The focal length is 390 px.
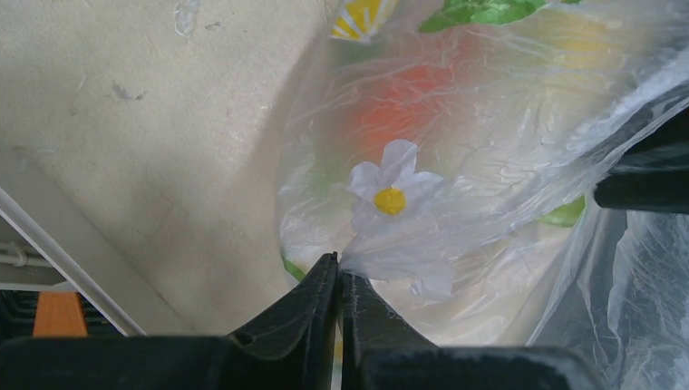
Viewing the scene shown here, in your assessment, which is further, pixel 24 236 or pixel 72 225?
pixel 72 225

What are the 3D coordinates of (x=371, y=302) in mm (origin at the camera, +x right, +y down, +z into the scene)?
(7, 27, 96)

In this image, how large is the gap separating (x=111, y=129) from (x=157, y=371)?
25.7cm

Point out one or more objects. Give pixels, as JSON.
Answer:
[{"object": "see-through plastic bag", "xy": [480, 123]}]

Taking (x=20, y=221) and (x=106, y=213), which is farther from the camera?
(x=106, y=213)

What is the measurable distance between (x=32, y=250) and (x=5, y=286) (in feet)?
0.079

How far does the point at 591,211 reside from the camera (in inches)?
10.51

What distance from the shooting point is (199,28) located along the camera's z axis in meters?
0.259

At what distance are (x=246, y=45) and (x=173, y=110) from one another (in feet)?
0.212

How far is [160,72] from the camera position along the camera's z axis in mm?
253

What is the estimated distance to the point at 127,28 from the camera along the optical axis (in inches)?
9.70

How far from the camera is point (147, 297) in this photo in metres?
0.214

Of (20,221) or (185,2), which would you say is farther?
(185,2)

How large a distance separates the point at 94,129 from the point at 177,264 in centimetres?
9.8

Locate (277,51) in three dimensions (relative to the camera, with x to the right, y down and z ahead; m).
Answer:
(-0.046, -0.100, 0.274)

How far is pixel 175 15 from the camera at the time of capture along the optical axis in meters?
0.254

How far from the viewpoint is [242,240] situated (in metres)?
0.275

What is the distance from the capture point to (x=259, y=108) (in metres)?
0.273
